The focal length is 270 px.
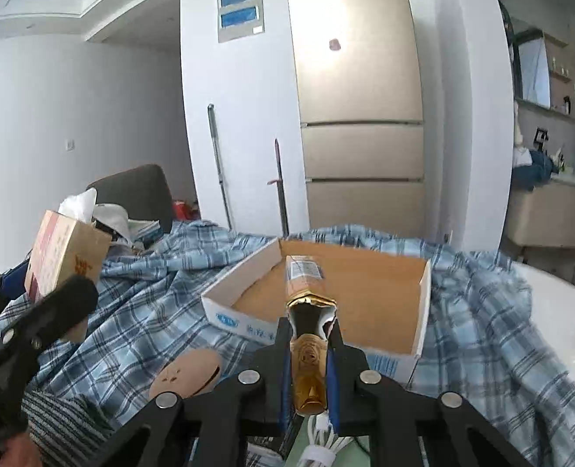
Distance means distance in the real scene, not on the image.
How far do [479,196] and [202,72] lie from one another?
6.046 feet

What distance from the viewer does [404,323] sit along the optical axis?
274mm

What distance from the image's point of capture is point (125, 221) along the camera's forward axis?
0.52 meters

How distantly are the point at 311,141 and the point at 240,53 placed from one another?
37.58 inches

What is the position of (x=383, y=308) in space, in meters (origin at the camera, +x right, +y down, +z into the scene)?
(0.118, 0.091, 0.306)

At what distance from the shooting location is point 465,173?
1.08 meters

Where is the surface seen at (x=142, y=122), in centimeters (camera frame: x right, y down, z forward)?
(-170.1, -132.2, 262.1)

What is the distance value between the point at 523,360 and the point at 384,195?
100.2 centimetres

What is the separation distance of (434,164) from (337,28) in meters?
1.00

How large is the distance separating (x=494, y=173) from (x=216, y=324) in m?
1.32

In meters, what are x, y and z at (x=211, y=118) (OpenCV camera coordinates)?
(-0.523, -0.790, 1.663)

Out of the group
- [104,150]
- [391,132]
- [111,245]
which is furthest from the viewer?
[104,150]

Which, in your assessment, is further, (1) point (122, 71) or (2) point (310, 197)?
(1) point (122, 71)

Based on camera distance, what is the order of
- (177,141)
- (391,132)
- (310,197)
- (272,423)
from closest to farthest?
(272,423), (391,132), (310,197), (177,141)

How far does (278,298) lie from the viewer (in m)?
0.35

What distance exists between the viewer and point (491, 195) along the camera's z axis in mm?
1017

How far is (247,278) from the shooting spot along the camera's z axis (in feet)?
1.23

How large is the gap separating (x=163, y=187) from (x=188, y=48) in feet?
4.18

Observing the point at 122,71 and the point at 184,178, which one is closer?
the point at 122,71

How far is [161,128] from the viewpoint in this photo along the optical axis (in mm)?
2909

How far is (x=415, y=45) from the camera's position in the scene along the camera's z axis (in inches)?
31.93

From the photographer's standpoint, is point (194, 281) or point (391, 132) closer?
point (194, 281)

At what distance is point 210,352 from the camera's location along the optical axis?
0.23 meters
